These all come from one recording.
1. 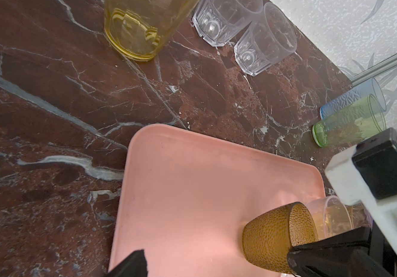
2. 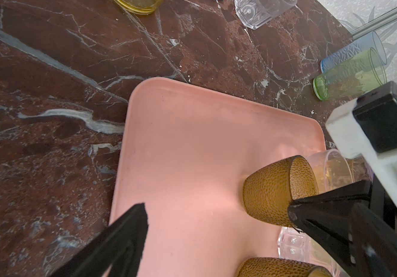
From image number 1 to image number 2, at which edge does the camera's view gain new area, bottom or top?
bottom
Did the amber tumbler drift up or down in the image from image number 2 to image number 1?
down
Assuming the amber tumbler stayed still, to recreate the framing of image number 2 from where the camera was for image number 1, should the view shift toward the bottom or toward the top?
toward the bottom
